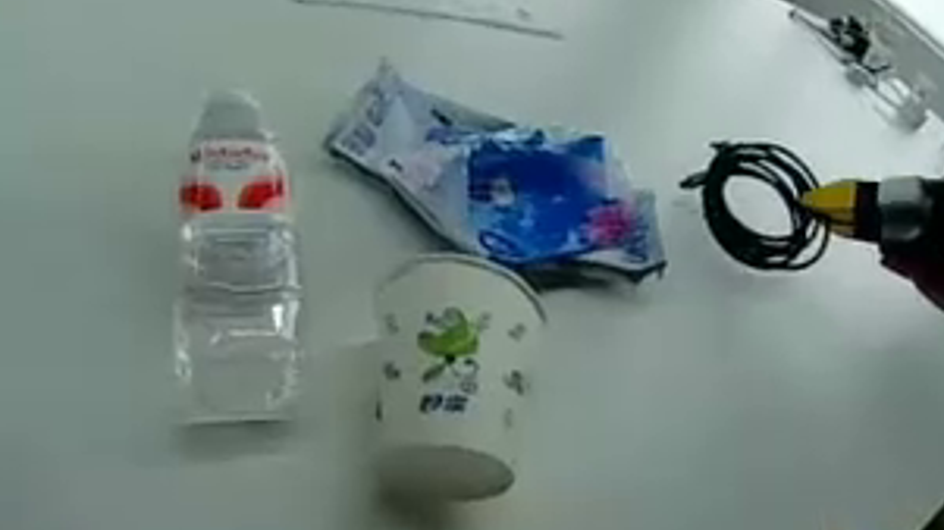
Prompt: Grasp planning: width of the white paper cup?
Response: 2.2 in.

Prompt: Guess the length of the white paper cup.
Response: 3.7 in.

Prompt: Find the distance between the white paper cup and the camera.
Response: 9.8 in.

